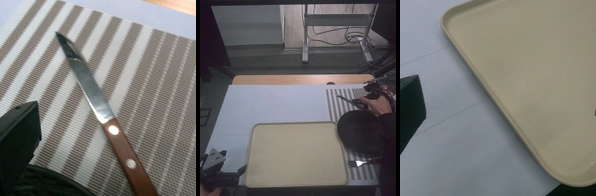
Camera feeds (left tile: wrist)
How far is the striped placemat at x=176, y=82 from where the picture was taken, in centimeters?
15.9 centimeters
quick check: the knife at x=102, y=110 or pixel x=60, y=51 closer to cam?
the knife at x=102, y=110
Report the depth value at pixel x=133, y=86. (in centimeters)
16.0 centimeters
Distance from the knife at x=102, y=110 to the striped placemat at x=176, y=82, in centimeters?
7.2 centimeters
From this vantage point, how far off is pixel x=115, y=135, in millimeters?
139 millimeters
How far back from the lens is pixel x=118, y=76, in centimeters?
16.5 centimeters
